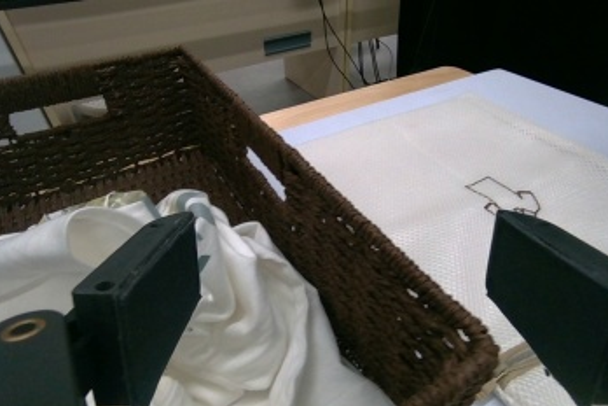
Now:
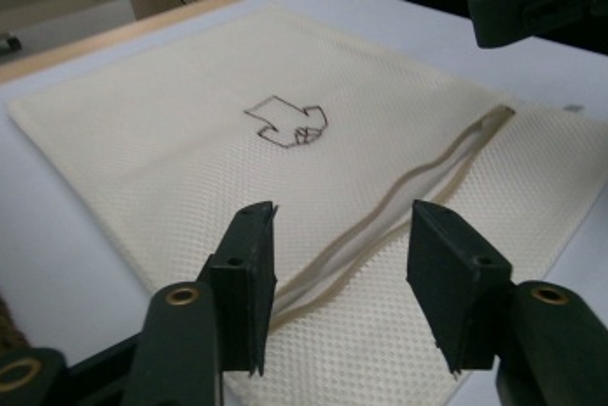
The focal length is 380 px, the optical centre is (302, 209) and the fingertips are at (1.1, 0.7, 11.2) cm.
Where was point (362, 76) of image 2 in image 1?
[564, 169]
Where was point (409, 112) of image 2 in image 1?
out of view
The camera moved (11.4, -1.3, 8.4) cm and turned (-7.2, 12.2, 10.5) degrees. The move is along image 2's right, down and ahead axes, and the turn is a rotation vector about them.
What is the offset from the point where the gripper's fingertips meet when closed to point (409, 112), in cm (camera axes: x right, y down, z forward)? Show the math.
In image 1: out of view, so can't triangulate
Depth by eye ≈ 29.7 cm
Right of the camera = (x − centre x) × depth / focal length = (409 − 302) × 29.7 / 380 = 8.4 cm
Down from the camera = (y − centre y) × depth / focal length = (112 − 209) × 29.7 / 380 = -7.6 cm
From the fingertips = (right, down, depth) − fingertips = (8.4, -7.6, 29.7) − (1.1, 0.7, 11.2) = (7.3, -8.3, 18.5) cm
Between the fingers? no
